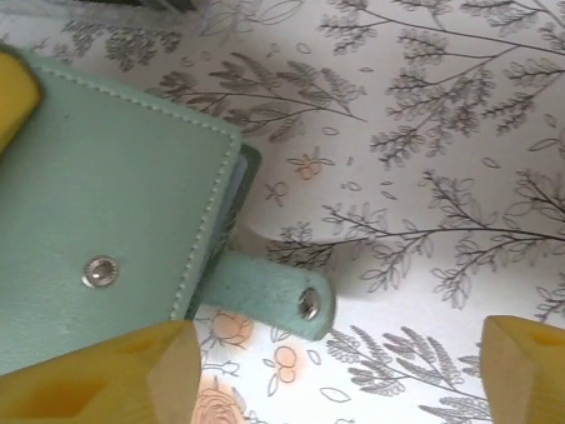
Question: If the camera swivels sideways, in which direction, right or left, is the metal stud @ [101, 270] lost before it is ever centred?
Answer: right

Question: Taking leftward in the camera view as positive, is the sideways position of the wallet @ [90, 239] minus that of the gripper positive or negative?
Answer: positive

Question: Which direction, left or right, do you sweep the metal stud @ [101, 270] to get it closer to the gripper, as the camera sees it?
Answer: right

Question: Suppose I mirror this picture across its vertical axis. Would the wallet @ [90, 239] then appear on the left or right?
Answer: right

